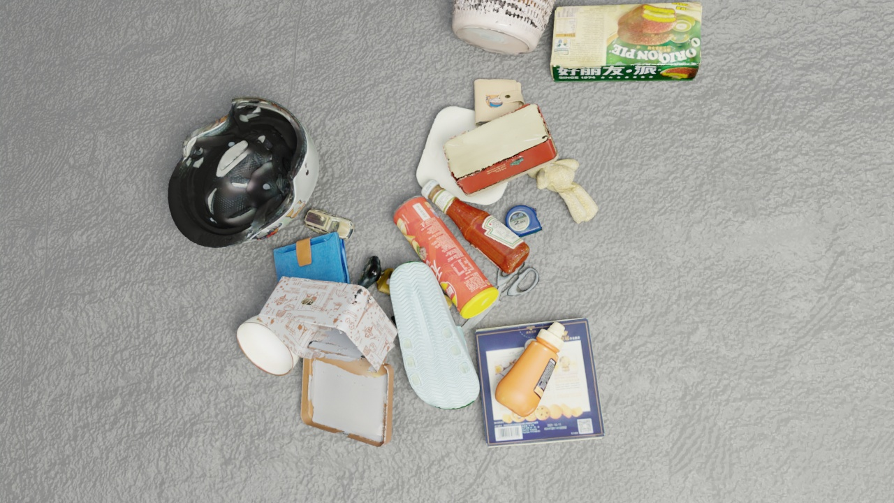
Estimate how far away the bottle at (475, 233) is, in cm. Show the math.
Opposite edges: (427, 181), (522, 264)
Physical size ≈ 20.7 cm
Size in pixels = √((522 − 427)² + (264 − 181)²) = 126 px
Focal length ≈ 640 px
Depth = focal length × physical size ÷ size in pixels = 640 × 20.7 ÷ 126 = 105.1 cm
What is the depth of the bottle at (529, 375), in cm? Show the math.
Opposite edges: (563, 324), (508, 409)
Physical size ≈ 15.0 cm
Size in pixels = √((563 − 508)² + (409 − 324)²) = 101 px
Depth = focal length × physical size ÷ size in pixels = 640 × 15.0 ÷ 101 = 95.0 cm
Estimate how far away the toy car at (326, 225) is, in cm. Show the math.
Opposite edges: (304, 216), (353, 232)
Physical size ≈ 9.1 cm
Size in pixels = √((353 − 304)² + (232 − 216)²) = 52 px
Depth = focal length × physical size ÷ size in pixels = 640 × 9.1 ÷ 52 = 112.0 cm
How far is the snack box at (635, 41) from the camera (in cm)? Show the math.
Opposite edges: (552, 42), (700, 41)
Physical size ≈ 25.1 cm
Size in pixels = √((700 − 552)² + (42 − 41)²) = 148 px
Depth = focal length × physical size ÷ size in pixels = 640 × 25.1 ÷ 148 = 108.5 cm
